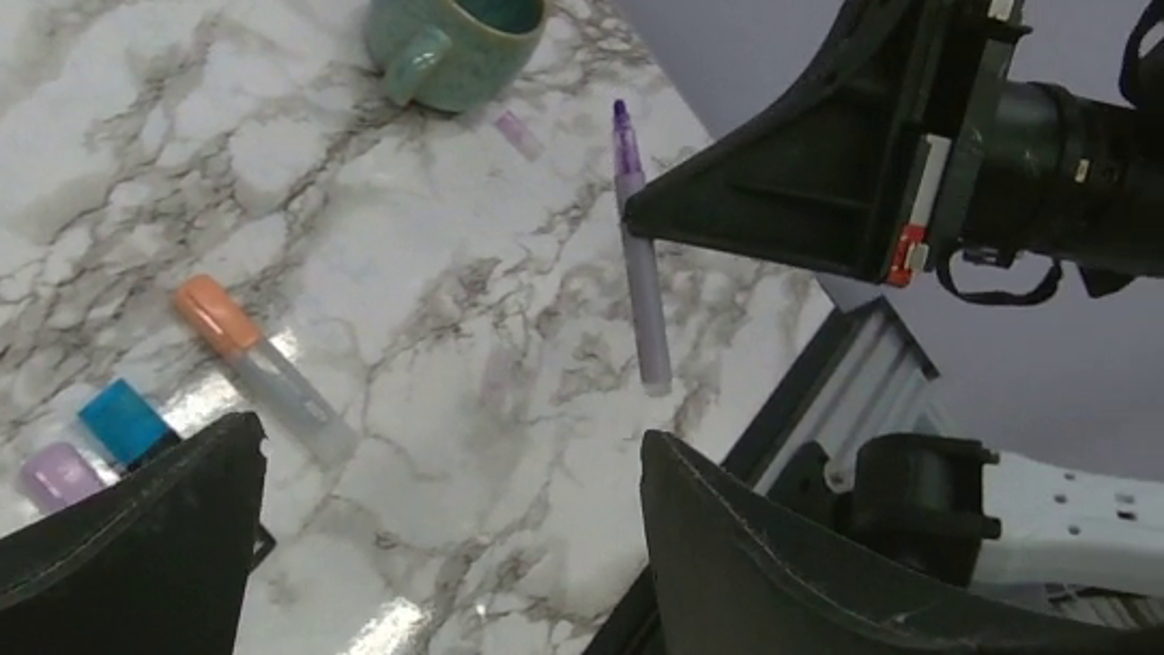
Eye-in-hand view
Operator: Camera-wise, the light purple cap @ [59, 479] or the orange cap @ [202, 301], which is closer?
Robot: the light purple cap
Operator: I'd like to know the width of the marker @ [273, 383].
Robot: approximately 2.5 cm
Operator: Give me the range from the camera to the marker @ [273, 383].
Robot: approximately 42.0 cm
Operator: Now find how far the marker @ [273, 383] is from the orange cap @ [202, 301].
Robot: approximately 5.3 cm
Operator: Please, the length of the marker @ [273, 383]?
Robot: approximately 11.9 cm
